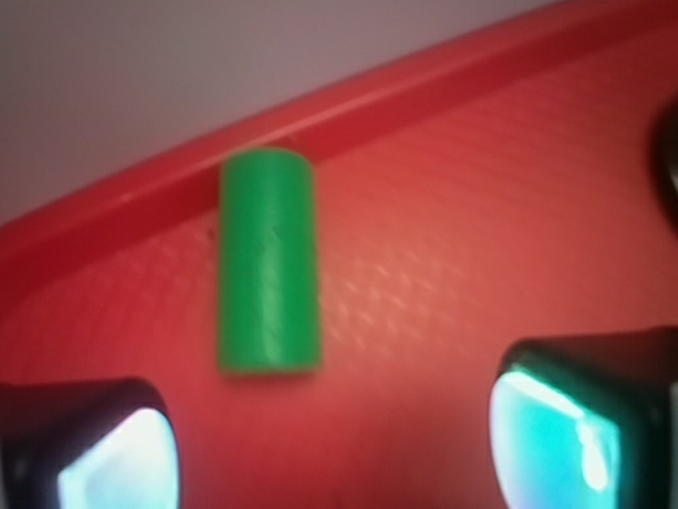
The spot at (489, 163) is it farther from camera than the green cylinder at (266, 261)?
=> yes
